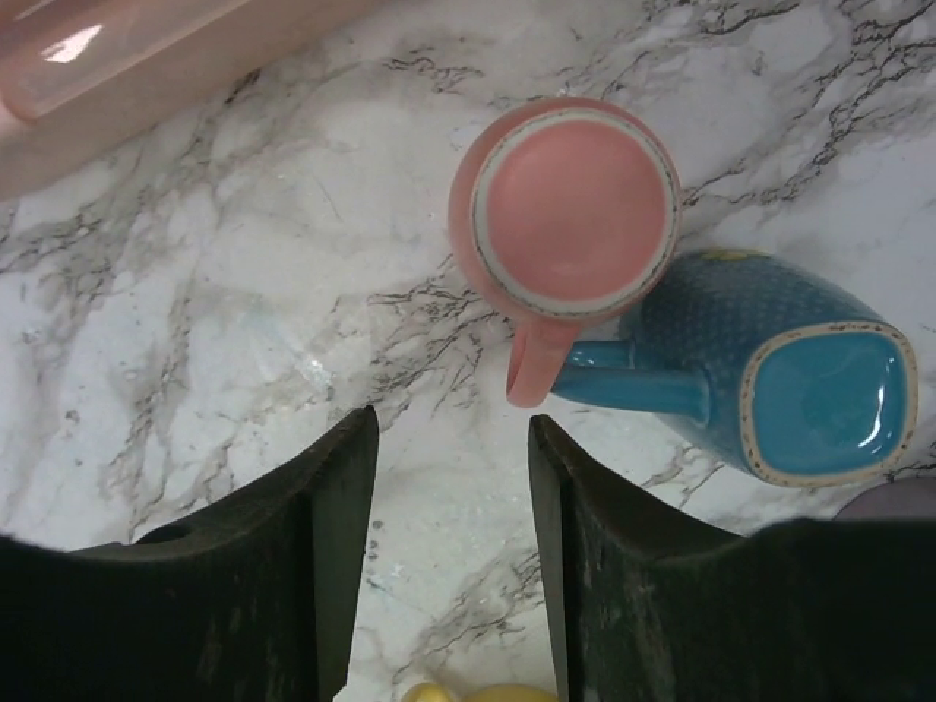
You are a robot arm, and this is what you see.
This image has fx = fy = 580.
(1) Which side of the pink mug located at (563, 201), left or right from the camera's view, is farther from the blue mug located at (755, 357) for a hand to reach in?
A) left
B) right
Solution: A) left
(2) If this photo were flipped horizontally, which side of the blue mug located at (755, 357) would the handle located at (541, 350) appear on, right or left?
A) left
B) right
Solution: B) right
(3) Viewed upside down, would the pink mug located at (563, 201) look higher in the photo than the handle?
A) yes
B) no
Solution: B) no
